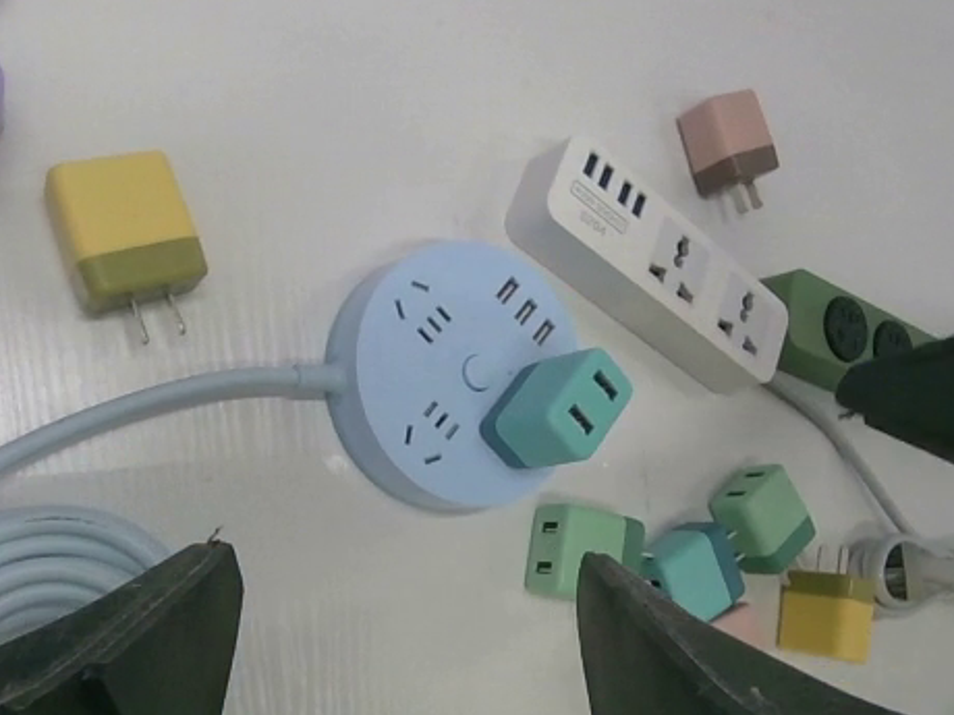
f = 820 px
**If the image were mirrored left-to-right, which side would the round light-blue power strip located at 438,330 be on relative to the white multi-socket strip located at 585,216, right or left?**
right

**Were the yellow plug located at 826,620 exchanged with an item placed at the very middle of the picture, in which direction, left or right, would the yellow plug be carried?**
left

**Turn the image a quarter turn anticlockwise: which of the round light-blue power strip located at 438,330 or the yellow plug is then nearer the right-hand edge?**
the yellow plug

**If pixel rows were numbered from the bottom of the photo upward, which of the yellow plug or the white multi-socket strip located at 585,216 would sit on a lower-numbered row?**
the yellow plug

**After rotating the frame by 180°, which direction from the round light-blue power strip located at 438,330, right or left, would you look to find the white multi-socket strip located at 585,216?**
left

